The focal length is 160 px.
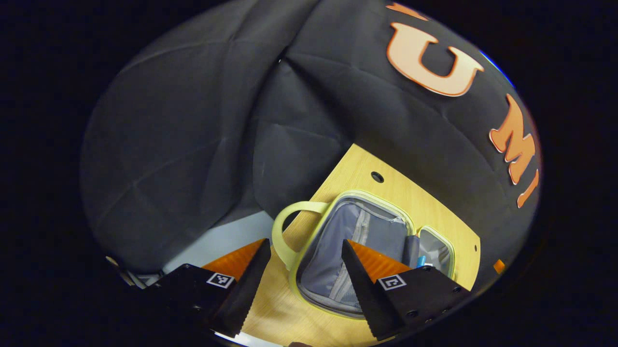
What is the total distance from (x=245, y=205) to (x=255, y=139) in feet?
1.515

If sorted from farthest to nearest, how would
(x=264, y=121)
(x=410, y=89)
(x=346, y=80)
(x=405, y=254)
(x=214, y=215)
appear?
(x=214, y=215) > (x=264, y=121) > (x=346, y=80) > (x=410, y=89) > (x=405, y=254)

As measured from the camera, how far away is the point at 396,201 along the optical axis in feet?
1.443

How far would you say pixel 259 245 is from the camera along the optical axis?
0.395 feet

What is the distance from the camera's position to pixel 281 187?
735mm

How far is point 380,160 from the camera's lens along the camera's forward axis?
58.6cm

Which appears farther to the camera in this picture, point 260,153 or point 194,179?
point 260,153

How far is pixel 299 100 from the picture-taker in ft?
1.676

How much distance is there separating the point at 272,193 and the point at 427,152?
0.732 meters

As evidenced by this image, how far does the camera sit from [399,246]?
0.856ft

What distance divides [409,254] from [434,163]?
0.408 m

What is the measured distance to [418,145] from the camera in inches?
16.85

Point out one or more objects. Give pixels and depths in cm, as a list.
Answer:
- bottle [421, 261]: 23.9 cm
- small suitcase [333, 241]: 25.3 cm

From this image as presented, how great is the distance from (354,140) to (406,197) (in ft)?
1.044

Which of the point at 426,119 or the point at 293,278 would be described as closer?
the point at 293,278

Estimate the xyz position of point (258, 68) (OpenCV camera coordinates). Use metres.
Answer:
(-0.157, -0.379, 0.348)

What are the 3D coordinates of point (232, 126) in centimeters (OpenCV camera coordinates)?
(-25.5, -18.6, 44.6)

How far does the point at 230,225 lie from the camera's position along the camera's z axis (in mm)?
840
